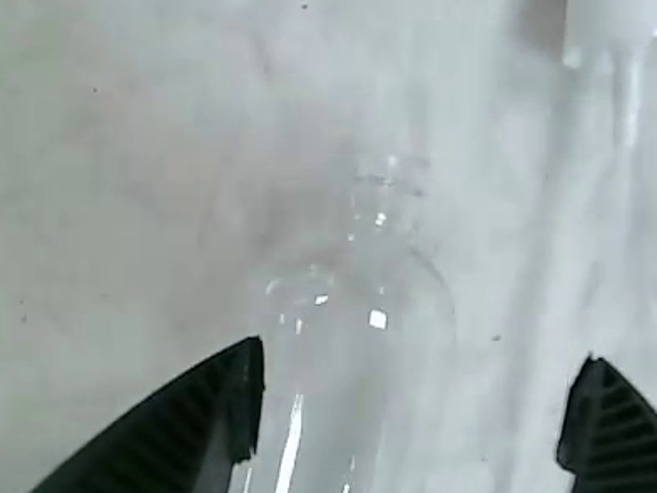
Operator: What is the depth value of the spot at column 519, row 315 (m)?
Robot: 0.168 metres or so.
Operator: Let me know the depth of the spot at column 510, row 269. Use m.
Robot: Looks like 0.169 metres.
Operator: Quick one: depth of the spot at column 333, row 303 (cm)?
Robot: Maybe 17.0 centimetres.
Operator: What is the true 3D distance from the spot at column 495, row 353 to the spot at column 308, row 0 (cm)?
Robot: Estimated: 8.9 centimetres.
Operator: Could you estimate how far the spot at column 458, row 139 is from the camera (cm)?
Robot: 17.0 centimetres or so.
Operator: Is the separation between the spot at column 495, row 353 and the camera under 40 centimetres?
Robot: Yes.
